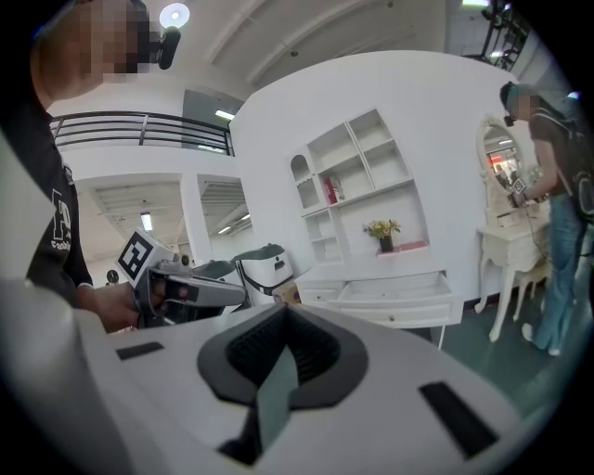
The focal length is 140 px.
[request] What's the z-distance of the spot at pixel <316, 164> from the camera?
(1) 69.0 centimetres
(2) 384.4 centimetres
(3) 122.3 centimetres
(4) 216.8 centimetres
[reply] 3
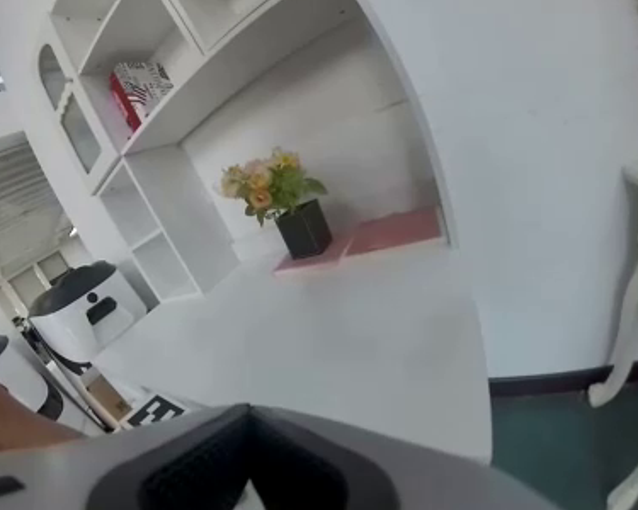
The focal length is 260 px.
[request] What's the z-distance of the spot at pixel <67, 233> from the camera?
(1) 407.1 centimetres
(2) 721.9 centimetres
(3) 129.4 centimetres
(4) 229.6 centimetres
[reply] 1
